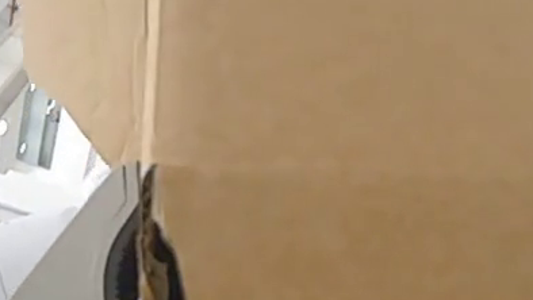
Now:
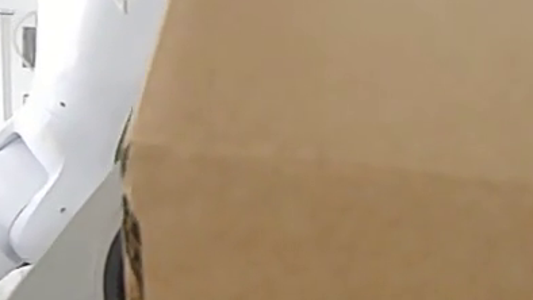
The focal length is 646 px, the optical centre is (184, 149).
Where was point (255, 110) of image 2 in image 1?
moved
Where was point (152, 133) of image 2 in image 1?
moved
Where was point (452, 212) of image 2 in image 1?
moved
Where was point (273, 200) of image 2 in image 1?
moved
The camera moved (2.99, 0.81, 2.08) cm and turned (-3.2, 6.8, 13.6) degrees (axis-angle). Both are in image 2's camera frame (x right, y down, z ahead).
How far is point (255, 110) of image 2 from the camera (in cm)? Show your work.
Match in image 1: it moved, so can't triangulate
Estimated depth ≈ 8.0 cm
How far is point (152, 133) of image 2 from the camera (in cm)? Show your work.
Match in image 1: it moved, so can't triangulate
Estimated depth ≈ 7.3 cm
